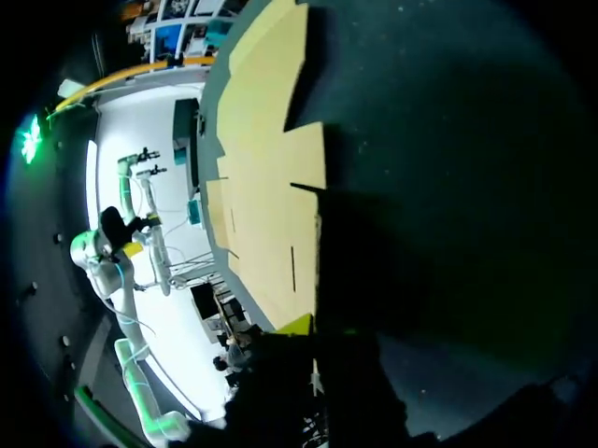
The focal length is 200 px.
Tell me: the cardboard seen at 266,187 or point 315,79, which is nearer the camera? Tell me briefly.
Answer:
point 315,79
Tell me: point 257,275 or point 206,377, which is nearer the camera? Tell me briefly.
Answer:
point 257,275
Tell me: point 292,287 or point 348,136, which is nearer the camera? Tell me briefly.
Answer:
point 348,136
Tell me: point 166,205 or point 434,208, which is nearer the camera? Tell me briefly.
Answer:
point 434,208
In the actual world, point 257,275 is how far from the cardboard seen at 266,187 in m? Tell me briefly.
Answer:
Just about 0.128 metres.
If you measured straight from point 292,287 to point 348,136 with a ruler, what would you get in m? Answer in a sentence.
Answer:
I'd say 0.129 metres.
